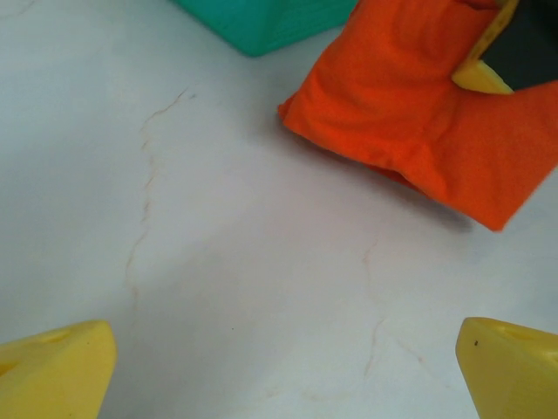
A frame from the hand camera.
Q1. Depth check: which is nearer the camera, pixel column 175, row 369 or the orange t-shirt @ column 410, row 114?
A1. pixel column 175, row 369

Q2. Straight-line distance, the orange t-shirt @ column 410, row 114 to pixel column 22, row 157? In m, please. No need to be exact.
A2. 0.28

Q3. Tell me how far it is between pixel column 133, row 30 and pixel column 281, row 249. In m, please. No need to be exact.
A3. 0.28

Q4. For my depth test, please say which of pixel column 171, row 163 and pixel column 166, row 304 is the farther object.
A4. pixel column 171, row 163

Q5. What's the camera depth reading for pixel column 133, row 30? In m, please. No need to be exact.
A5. 0.35

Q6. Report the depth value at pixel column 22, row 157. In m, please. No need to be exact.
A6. 0.23

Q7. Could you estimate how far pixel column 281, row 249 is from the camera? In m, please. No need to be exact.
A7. 0.25

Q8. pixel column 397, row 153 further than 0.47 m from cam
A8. no

